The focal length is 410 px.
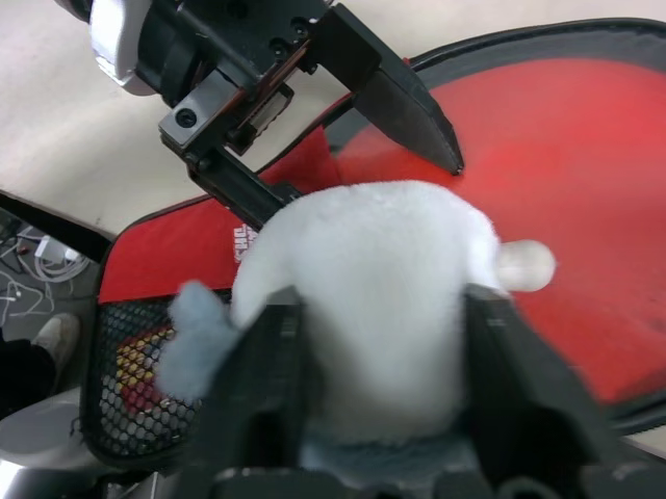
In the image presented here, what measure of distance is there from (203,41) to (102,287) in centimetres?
12.8

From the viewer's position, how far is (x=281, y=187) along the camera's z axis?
0.13 metres

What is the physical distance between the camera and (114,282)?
187 millimetres

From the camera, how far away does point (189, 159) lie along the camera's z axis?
121mm

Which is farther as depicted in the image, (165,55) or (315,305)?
(165,55)

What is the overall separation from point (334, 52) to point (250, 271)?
0.281 feet

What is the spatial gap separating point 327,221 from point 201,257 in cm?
10.7

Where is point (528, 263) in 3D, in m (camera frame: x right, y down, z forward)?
(0.054, 0.004, 0.110)

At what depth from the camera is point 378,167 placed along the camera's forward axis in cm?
17.3

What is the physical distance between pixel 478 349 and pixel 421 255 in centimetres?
2.1

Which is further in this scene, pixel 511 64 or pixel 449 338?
pixel 511 64

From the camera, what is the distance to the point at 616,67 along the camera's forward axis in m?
0.17

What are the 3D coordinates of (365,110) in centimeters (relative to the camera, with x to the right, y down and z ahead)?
(1.5, -5.4, 15.9)

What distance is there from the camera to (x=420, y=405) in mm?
77

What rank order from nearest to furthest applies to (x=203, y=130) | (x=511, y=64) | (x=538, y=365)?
(x=538, y=365) → (x=203, y=130) → (x=511, y=64)

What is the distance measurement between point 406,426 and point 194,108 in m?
0.10

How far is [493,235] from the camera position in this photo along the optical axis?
9.5 centimetres

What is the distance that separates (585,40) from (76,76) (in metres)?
0.34

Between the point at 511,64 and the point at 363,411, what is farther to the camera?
the point at 511,64

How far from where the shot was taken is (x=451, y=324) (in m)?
0.08

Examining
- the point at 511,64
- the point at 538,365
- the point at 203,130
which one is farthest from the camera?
the point at 511,64

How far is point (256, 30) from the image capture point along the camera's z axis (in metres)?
0.11

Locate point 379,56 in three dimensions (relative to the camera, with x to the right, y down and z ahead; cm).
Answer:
(1.7, -6.5, 13.6)
